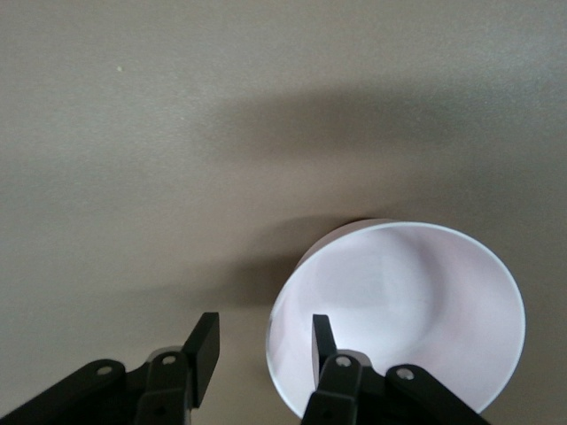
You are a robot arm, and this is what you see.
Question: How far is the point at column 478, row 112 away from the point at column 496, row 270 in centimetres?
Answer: 7.7 centimetres

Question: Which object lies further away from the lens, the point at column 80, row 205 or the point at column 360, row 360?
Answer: the point at column 80, row 205

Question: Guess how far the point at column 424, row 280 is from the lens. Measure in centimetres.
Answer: 18.9 centimetres

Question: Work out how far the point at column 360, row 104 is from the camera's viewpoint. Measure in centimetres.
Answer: 16.6 centimetres

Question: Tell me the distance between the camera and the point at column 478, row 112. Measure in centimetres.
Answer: 16.8 centimetres

